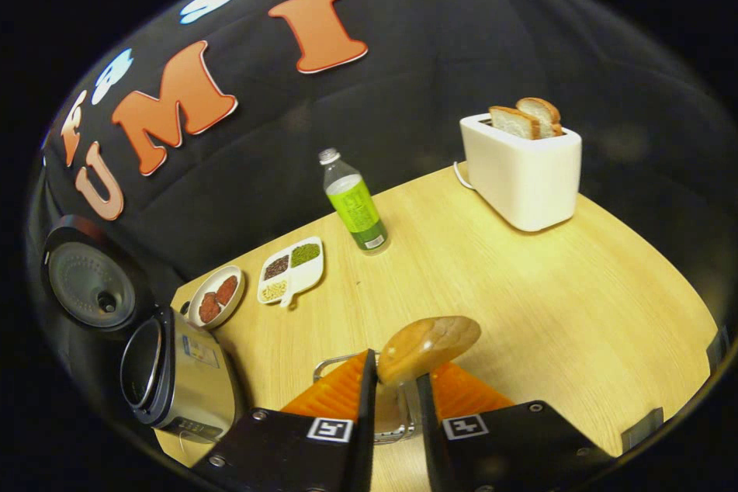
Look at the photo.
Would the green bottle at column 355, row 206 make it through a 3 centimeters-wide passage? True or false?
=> false
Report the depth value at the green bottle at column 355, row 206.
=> Looks like 15.3 inches.
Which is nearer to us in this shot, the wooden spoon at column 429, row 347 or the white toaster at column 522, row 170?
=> I'd say the wooden spoon.
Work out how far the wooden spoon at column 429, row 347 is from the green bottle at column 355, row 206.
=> They're about 12.4 inches apart.
